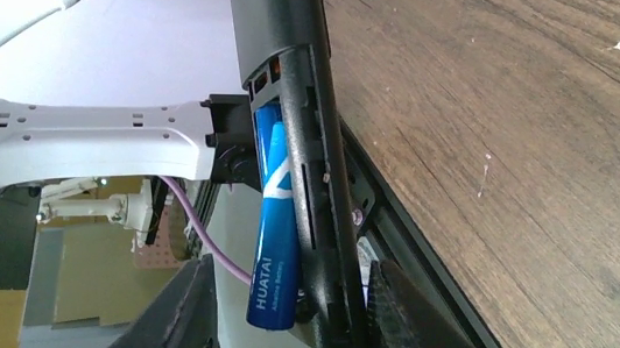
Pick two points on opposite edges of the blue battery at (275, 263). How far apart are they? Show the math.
Actual span ~ 3.8 cm
Endpoints: (270, 330), (286, 139)
Apparent span = sqrt((286 - 270)**2 + (330 - 139)**2) = 192 px
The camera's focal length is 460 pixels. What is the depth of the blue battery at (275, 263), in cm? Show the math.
Distance = focal length * actual span / apparent span = 460 * 3.8 / 192 = 9.1 cm
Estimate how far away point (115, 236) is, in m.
3.604
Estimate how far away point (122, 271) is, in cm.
350.3
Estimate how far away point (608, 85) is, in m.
0.259
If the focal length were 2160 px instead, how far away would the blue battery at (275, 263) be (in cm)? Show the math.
Distance = focal length * actual span / apparent span = 2160 * 3.8 / 192 = 42.8 cm
